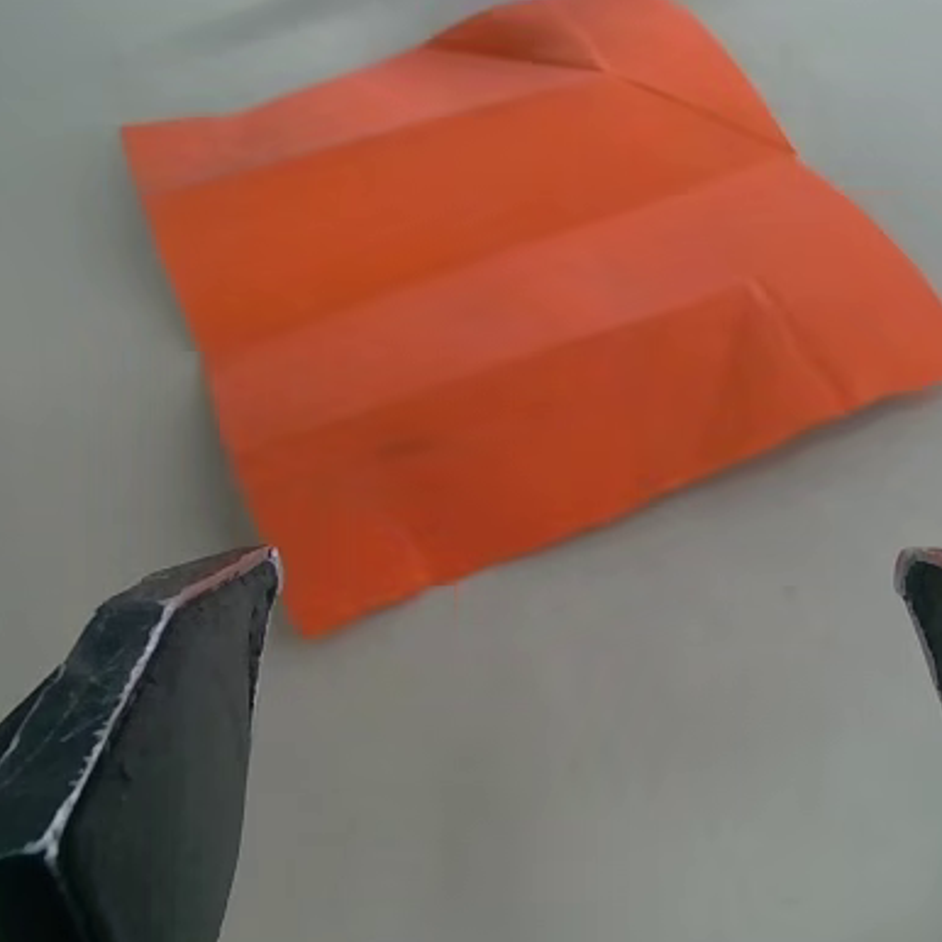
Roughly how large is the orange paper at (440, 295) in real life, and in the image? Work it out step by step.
Physical size ≈ 15.2 cm
Endpoints: (211, 385), (796, 157)
Size in the image = sqrt((796 - 211)^2 + (385 - 157)^2) = 628 px
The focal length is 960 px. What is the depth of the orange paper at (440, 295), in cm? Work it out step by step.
Depth = focal length * physical size / size in the image = 960 * 15.2 / 628 = 23.2 cm
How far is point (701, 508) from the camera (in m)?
0.191
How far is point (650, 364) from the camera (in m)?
0.206
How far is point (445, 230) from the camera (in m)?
0.229
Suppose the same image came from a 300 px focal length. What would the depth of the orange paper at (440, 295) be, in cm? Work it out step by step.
Depth = focal length * physical size / size in the image = 300 * 15.2 / 628 = 7.3 cm
